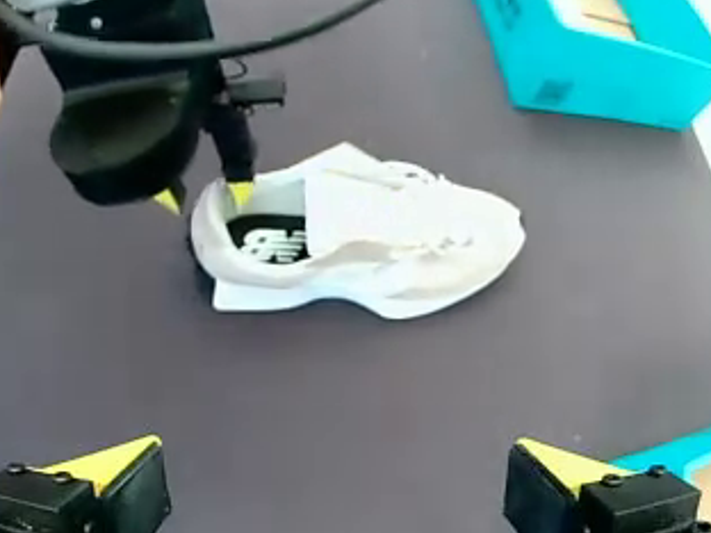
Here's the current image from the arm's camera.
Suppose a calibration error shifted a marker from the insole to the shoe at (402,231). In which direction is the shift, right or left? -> Right.
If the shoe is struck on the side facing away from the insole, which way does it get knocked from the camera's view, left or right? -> Left.
